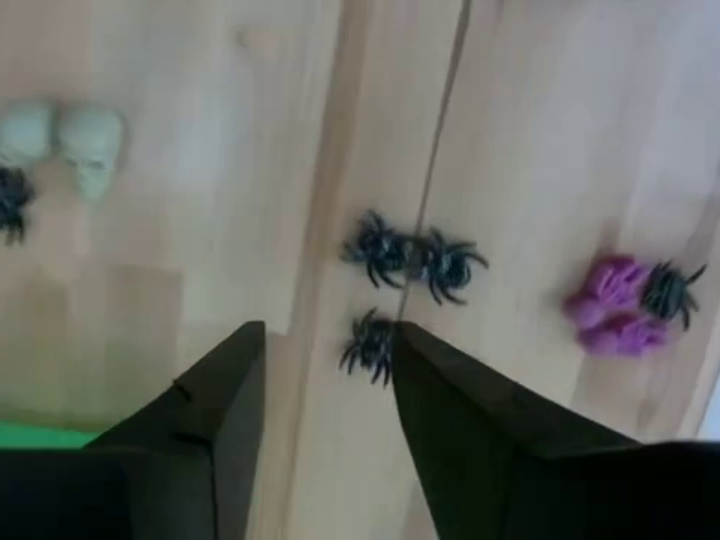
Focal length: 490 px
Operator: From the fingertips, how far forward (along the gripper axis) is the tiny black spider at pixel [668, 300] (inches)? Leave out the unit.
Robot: 3.6
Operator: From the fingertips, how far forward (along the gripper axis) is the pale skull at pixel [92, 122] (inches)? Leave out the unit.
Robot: 2.9
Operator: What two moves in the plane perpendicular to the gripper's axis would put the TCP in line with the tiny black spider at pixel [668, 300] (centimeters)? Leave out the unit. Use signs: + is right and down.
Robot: [+14.8, +3.0]
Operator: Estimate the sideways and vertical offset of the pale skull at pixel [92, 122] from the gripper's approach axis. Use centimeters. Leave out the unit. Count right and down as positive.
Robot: [-7.9, -4.4]
